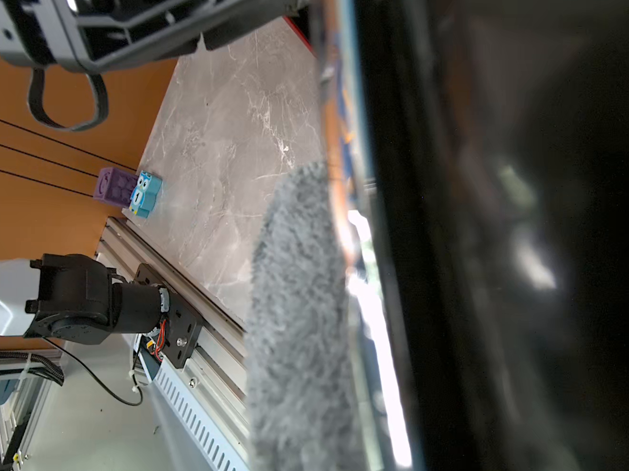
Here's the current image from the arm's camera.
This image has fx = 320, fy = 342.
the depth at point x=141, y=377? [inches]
I'd estimate 19.5 inches.
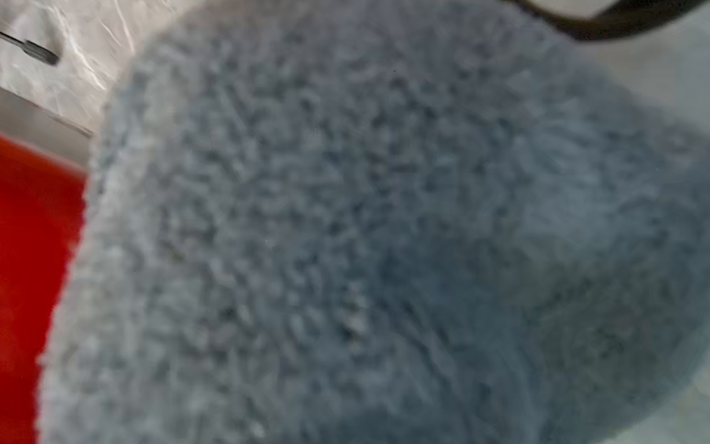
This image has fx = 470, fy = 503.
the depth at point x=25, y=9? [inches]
I'd estimate 12.1 inches.
